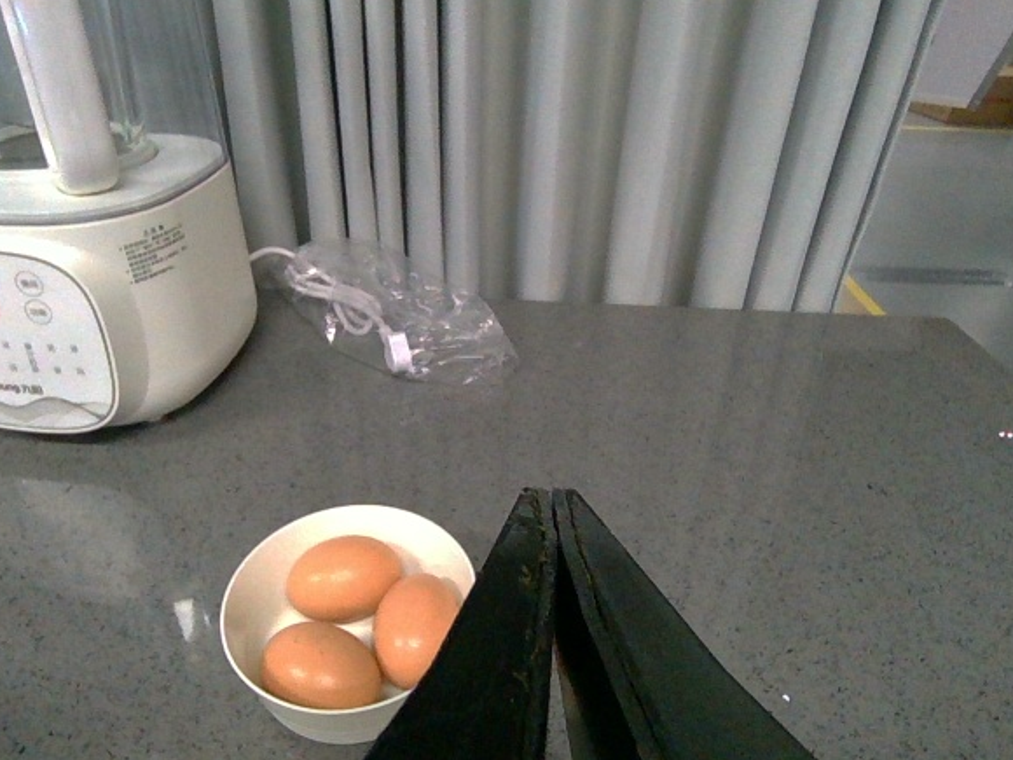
From the image, the width of the smooth orange-brown oval egg at (318, 666) is estimated at 0.05 m.
Measured point to point, the smooth orange-brown oval egg at (318, 666) and the bowl at (259, 610) are 0.06 m apart.
